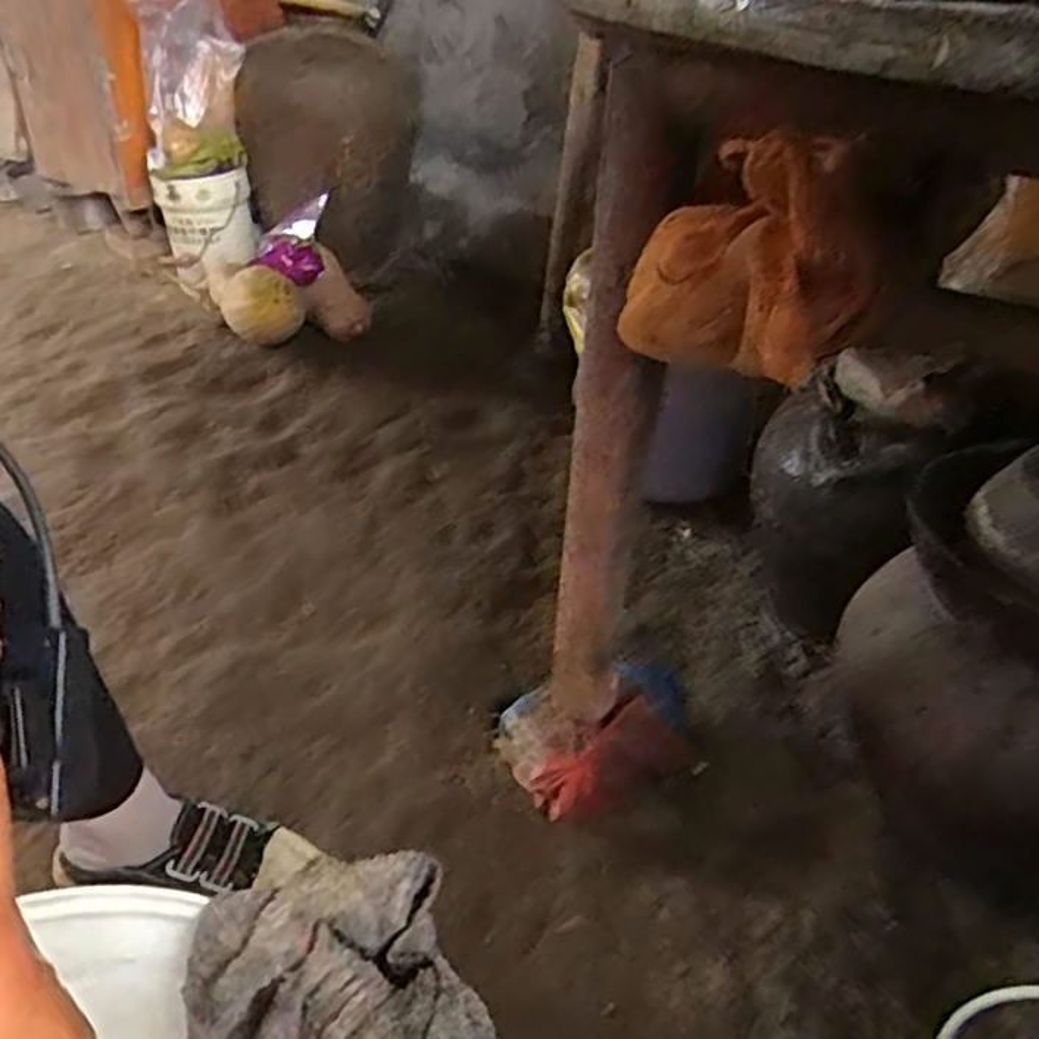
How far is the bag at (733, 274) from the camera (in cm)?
46.9
